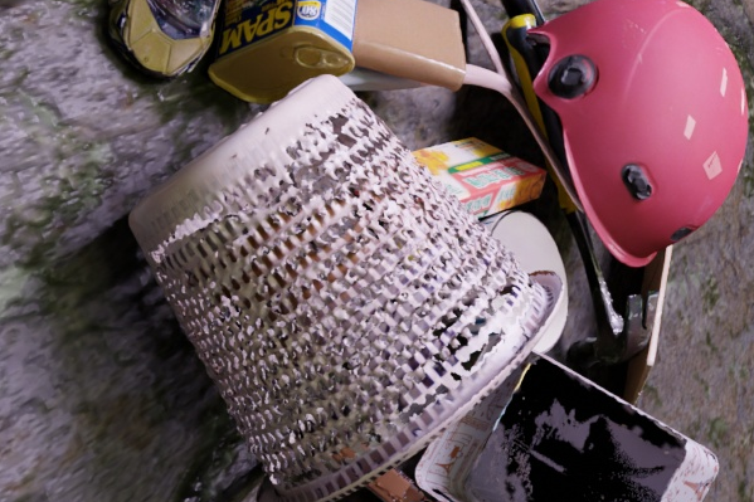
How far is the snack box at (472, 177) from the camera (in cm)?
90.7
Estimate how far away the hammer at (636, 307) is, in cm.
103.0
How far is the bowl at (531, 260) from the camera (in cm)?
93.1
